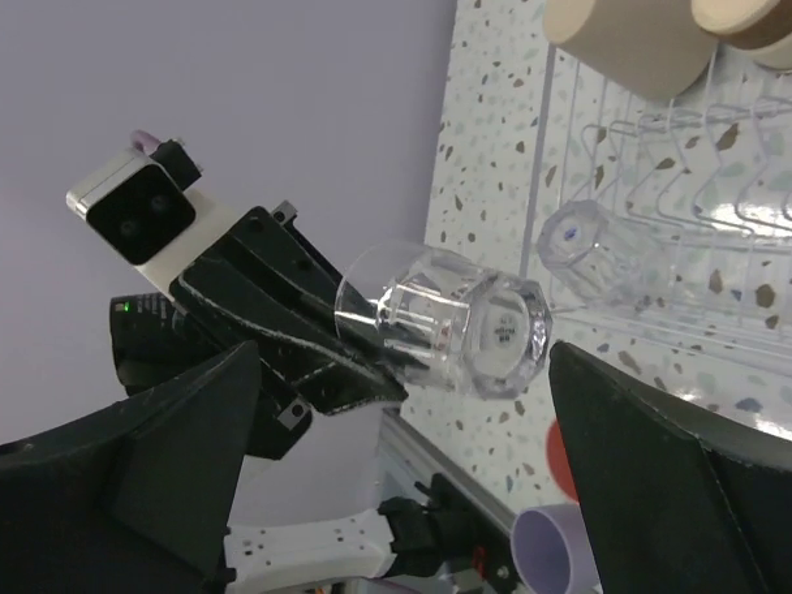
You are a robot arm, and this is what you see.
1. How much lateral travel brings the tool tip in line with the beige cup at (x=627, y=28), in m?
0.169 metres to the right
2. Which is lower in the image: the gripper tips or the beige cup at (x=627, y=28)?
the gripper tips
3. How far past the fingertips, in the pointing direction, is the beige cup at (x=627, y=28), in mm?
about 324 millimetres
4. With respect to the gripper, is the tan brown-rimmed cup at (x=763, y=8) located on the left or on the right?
right
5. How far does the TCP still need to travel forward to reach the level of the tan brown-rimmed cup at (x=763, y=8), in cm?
about 25.5 centimetres
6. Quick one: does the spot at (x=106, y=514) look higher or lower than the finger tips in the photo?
lower
